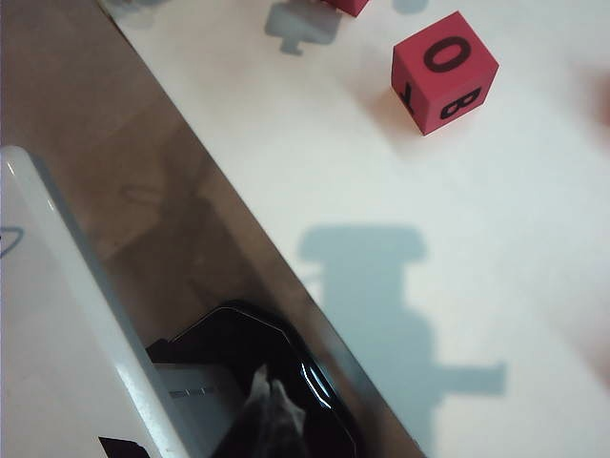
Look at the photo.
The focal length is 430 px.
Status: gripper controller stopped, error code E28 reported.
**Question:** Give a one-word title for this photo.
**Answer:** Blocks

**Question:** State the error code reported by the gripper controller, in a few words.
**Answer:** Error code E28

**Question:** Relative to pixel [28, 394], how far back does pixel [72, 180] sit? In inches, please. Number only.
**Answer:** 35.4

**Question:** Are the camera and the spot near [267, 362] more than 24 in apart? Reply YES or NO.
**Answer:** YES

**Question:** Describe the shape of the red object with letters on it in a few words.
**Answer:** A cube

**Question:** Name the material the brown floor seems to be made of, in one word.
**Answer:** Wood

